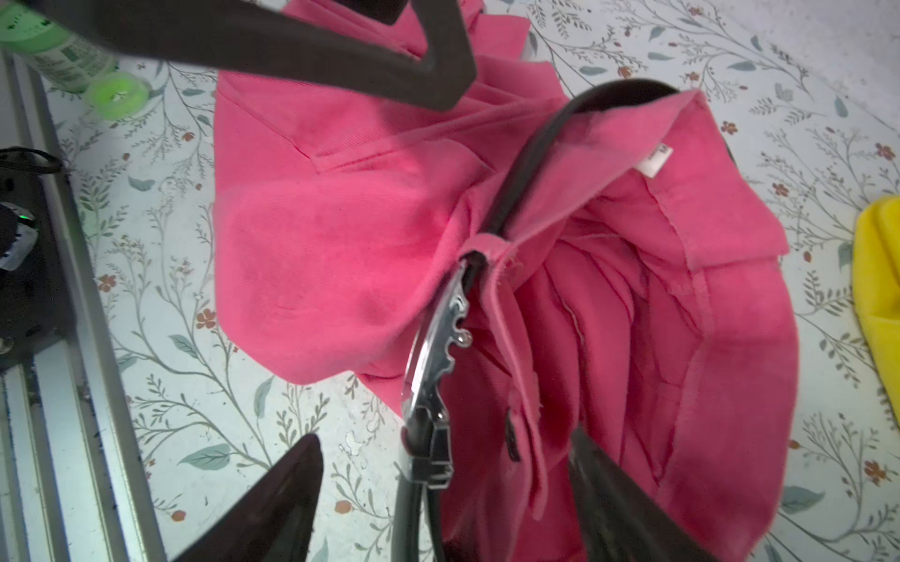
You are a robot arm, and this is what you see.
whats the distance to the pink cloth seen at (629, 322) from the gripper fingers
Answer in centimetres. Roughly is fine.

Approximately 17 centimetres.

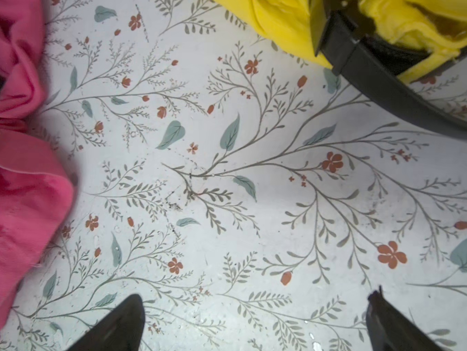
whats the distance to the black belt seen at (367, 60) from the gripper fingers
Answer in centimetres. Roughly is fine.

Approximately 14 centimetres.

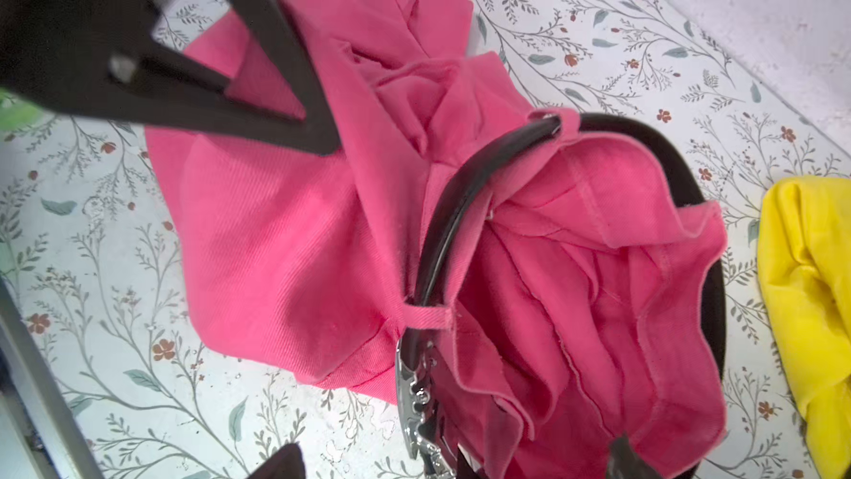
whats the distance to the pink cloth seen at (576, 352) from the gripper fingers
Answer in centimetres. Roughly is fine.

Approximately 17 centimetres.

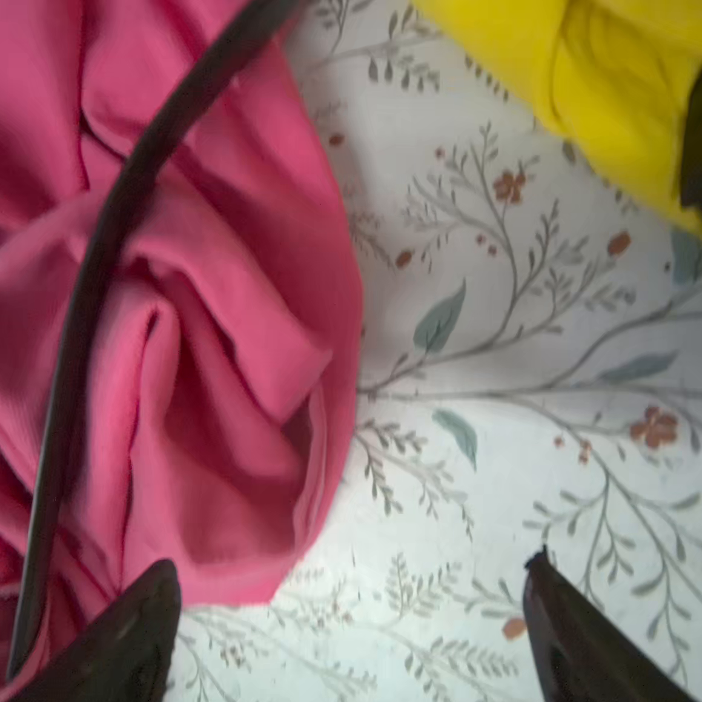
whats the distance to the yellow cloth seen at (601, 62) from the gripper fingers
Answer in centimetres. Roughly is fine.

Approximately 18 centimetres.

